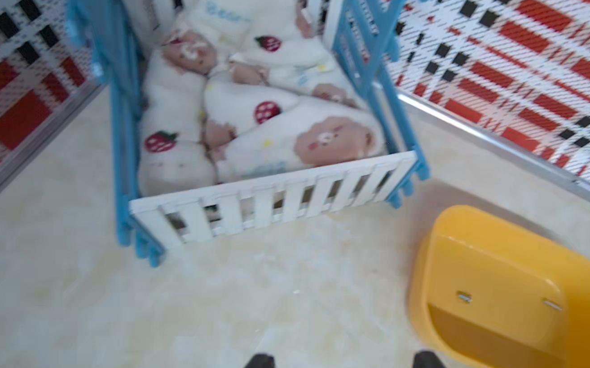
Q1. How far away from the viewer does point (501, 18) sit? Reply in plain English.
A1. Depth: 38.1 cm.

Q2. What is the distance between point (2, 31) and point (347, 188), measured point to point? Reply in plain English.
A2. Estimated: 39.6 cm.

Q3. depth from camera for point (200, 291)
Reply in plain English.
A3. It's about 33.7 cm away.

Q4. Is point (2, 31) at less than 60 cm from the camera?
A4. Yes.

Q5. I'd like the distance from the camera to point (47, 156). Reply in plain English.
A5. Roughly 38.6 cm from the viewpoint.

